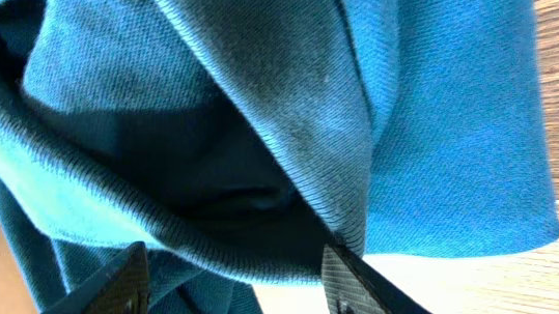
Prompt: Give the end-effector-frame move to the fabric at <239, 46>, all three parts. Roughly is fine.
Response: left 1mm, up 57mm, forward 11mm

